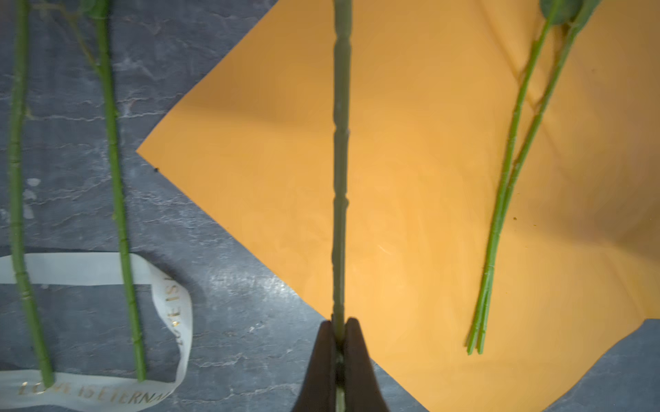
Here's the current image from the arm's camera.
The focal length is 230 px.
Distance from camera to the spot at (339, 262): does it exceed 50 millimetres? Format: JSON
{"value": true}

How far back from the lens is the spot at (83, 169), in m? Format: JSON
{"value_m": 0.166}

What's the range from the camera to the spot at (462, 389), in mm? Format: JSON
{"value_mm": 289}

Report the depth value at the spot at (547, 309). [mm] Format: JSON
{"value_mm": 289}

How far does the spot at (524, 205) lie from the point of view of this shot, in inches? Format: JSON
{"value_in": 9.7}

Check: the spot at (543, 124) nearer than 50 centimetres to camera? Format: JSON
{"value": true}

